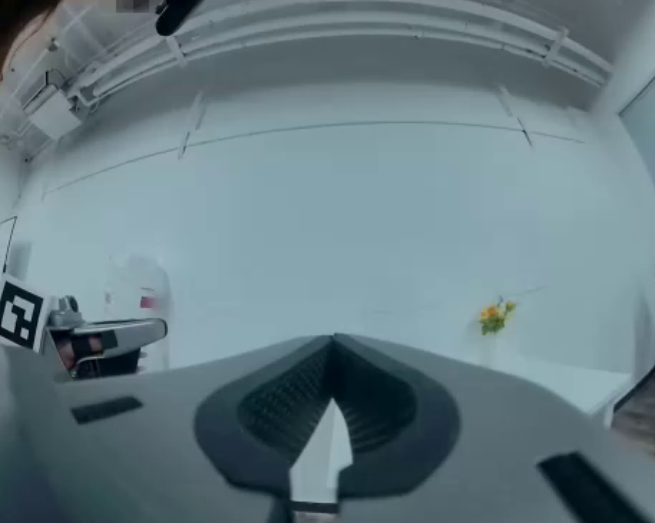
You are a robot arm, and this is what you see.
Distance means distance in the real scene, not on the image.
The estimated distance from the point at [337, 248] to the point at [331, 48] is 170.8 cm.
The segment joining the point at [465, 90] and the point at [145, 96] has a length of 283.8 cm.
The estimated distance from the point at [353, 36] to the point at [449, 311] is 225.2 cm.
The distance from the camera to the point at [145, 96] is 135.4 cm.
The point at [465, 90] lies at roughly 110.9 cm from the camera.
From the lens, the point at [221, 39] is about 86.1 cm away.
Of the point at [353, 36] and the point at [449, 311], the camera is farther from the point at [353, 36].
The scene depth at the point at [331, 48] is 126.9 cm.
